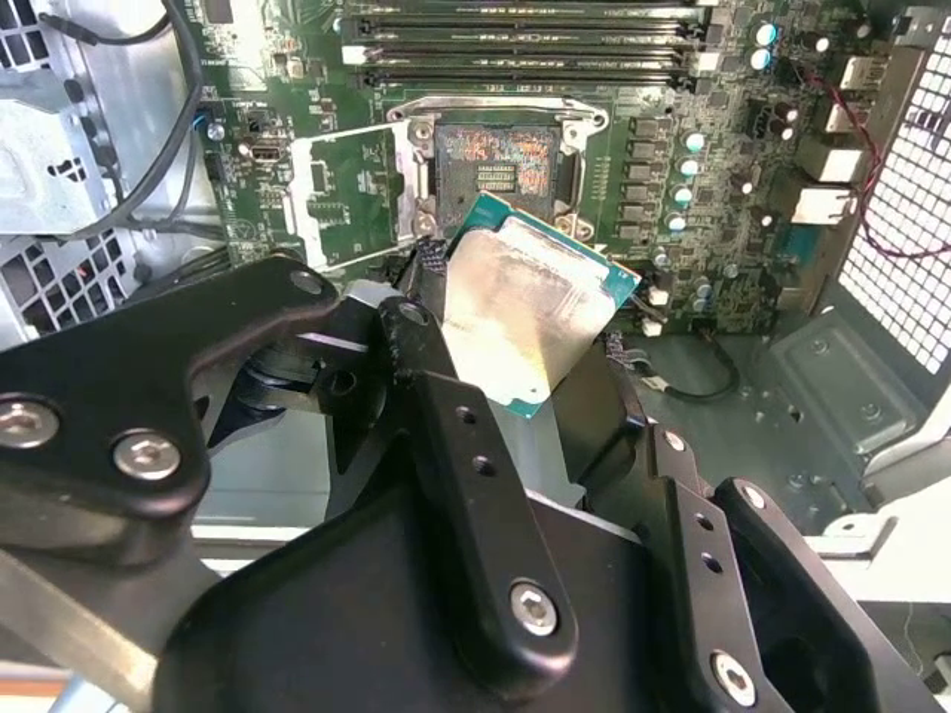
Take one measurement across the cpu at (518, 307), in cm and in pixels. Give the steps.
Physical size: about 4.2 cm
Edges: (445, 261), (585, 350)
Size in pixels = sqrt((585 - 445)^2 + (350 - 261)^2) = 166 px
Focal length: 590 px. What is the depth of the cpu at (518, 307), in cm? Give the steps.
Distance = focal length * physical size / size in pixels = 590 * 4.2 / 166 = 14.9 cm
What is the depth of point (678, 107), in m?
0.269
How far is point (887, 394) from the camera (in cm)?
23.0
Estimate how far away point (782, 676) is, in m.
0.089
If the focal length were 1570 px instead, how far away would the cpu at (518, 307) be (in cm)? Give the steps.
Distance = focal length * physical size / size in pixels = 1570 * 4.2 / 166 = 39.7 cm
